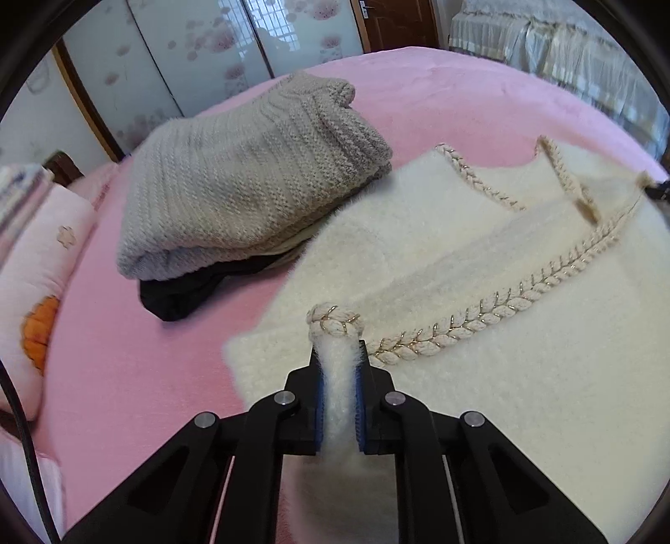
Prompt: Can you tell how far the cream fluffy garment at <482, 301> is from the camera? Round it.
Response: 13 centimeters

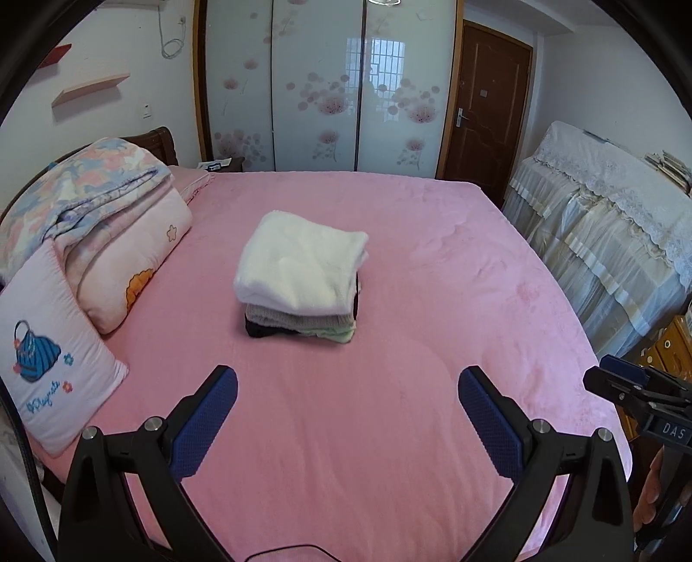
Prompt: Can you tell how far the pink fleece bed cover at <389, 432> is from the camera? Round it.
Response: 49 centimeters

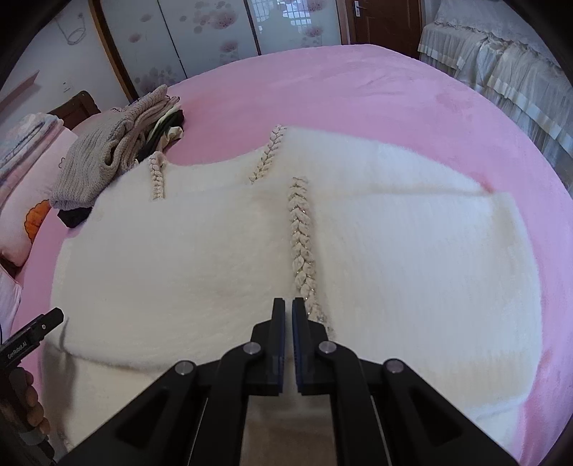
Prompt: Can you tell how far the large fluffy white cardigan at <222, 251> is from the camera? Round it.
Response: 16 centimeters

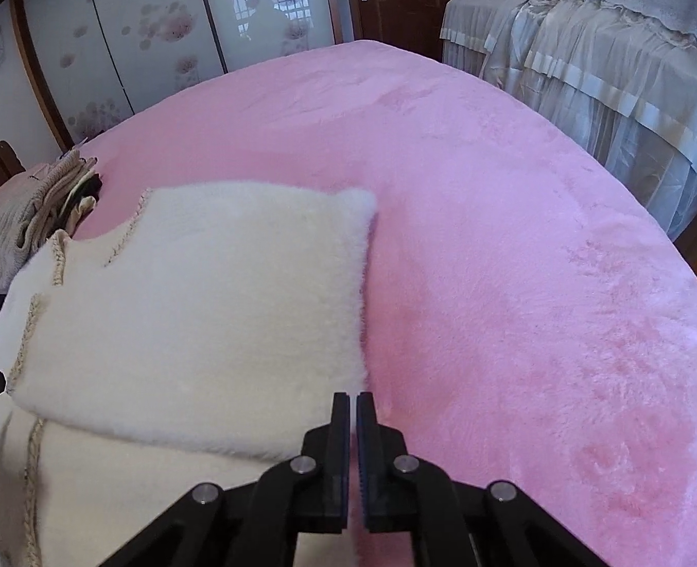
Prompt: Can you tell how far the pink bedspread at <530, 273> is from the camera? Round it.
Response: 18 centimeters

